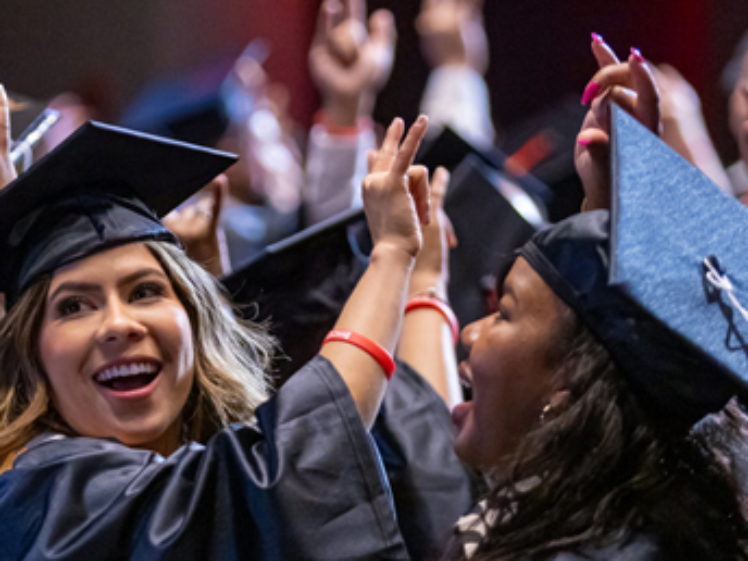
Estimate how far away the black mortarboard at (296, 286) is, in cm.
539.4
